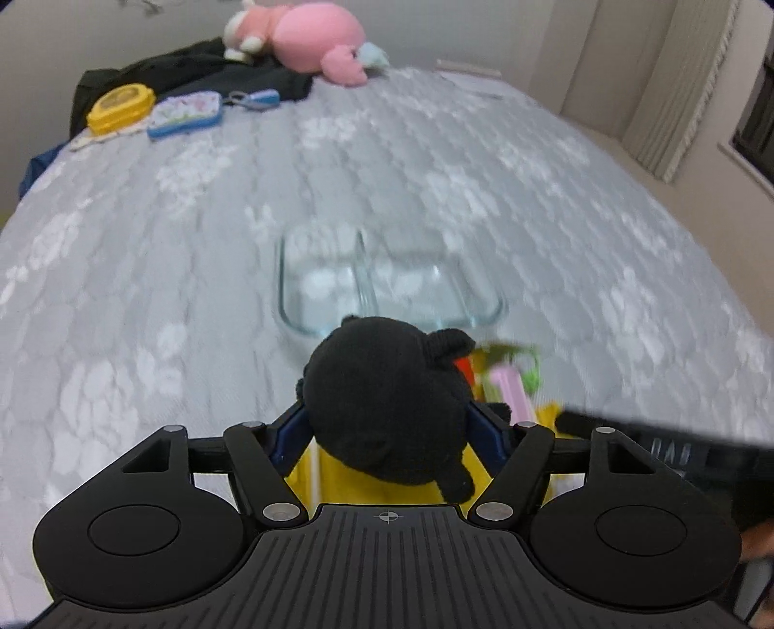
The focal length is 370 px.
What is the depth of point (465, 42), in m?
1.045
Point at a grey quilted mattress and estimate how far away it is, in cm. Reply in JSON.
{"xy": [138, 320], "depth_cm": 29.3}
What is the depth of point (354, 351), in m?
0.127
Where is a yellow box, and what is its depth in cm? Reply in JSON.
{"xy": [125, 105], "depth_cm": 51.2}
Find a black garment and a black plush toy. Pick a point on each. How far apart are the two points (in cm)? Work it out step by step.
Black garment: at (194, 68), depth ≈ 64.5 cm
Black plush toy: at (382, 389), depth ≈ 12.3 cm
Offset across the image ≈ 80.3 cm
Depth offset = 64.5 - 12.3 = 52.2 cm
Total distance = sqrt(offset across the image^2 + depth offset^2) = sqrt(80.3^2 + 52.2^2) = 95.8 cm
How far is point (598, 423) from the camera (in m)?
0.181
